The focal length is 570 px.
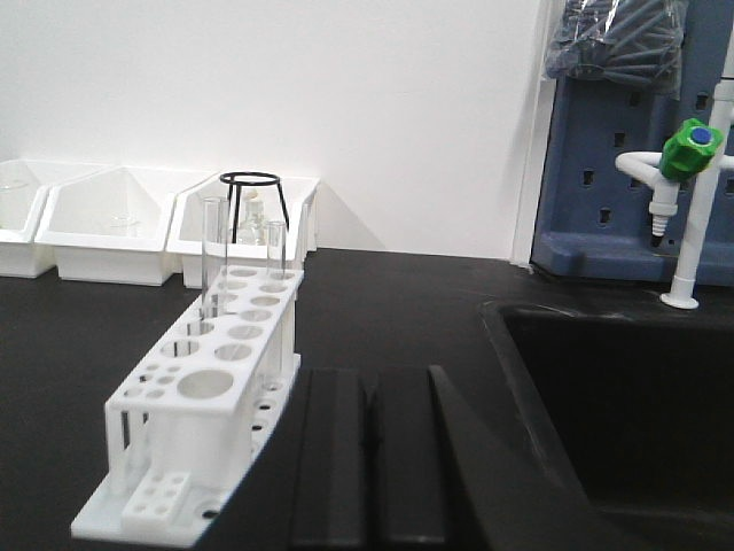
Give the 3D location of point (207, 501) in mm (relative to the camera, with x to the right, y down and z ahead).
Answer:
(-98, 149, 352)

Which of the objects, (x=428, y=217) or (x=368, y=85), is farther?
(x=428, y=217)

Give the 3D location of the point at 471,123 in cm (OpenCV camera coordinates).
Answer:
(15.7, -20.2, 85.6)

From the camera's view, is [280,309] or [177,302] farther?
[177,302]

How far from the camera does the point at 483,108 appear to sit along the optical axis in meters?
0.849

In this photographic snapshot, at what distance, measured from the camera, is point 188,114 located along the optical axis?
0.868 m

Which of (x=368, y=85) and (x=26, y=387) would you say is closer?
(x=26, y=387)

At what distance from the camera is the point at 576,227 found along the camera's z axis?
0.867m

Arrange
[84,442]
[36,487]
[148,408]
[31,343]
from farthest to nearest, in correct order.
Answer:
[31,343] > [84,442] > [36,487] > [148,408]

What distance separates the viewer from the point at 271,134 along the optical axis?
2.863 feet

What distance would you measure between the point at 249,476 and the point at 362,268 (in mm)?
756

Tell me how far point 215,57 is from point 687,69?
2.181 feet

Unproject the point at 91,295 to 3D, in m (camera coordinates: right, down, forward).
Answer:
(-0.326, 0.044, 0.678)

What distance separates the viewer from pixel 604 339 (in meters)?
0.708

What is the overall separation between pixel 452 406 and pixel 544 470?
1.170ft

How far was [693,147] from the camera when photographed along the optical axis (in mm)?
509

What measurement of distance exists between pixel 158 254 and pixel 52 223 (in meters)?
0.139

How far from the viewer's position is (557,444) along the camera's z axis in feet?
1.479

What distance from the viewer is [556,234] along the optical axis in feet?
2.829

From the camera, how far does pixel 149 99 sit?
0.863 metres

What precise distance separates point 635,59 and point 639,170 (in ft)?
0.681

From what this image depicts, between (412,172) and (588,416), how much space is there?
42.3cm

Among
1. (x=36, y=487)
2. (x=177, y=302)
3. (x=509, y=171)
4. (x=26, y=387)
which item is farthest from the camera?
(x=509, y=171)
